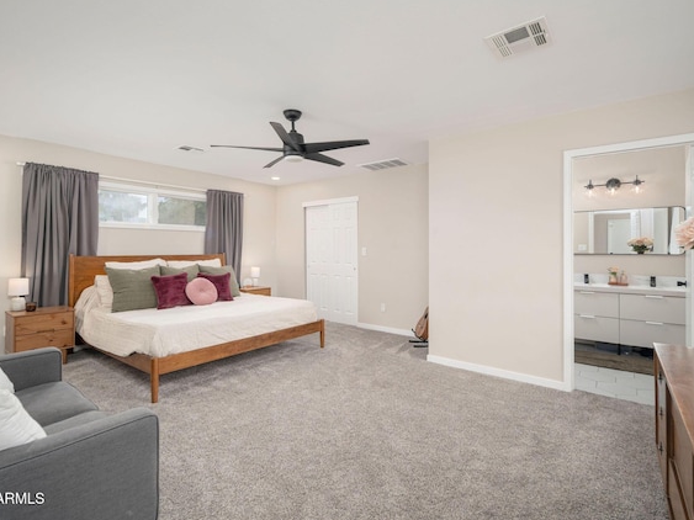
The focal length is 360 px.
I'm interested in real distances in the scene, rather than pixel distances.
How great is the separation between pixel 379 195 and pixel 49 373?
4.33m

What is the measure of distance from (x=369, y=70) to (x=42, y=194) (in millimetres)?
3915

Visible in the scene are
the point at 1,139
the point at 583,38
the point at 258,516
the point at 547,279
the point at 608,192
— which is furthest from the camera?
the point at 608,192

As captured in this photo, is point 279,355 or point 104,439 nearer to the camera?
point 104,439

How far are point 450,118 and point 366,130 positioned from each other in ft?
2.72

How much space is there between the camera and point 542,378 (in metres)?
3.22

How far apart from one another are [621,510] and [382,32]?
2717 millimetres

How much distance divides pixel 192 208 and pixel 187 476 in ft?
14.3

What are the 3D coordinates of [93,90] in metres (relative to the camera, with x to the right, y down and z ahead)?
(-1.94, -1.29, 2.73)

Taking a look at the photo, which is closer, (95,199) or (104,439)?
(104,439)

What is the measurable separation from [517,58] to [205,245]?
479 centimetres

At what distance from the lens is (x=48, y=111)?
10.4 ft

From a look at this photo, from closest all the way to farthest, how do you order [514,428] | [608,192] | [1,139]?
[514,428] → [1,139] → [608,192]

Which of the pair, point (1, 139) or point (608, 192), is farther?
point (608, 192)

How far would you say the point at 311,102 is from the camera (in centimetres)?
294

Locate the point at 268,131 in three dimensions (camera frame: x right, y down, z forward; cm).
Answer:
(-80, -130, 361)

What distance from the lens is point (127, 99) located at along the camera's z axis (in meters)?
2.89

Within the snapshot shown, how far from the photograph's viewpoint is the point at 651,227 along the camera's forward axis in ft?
14.1

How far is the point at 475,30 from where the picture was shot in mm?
1993

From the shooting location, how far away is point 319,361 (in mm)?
3911

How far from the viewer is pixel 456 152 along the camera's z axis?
12.2 ft

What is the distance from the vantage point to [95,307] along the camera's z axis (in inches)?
155

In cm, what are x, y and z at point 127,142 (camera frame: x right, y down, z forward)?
(-247, -133, 403)
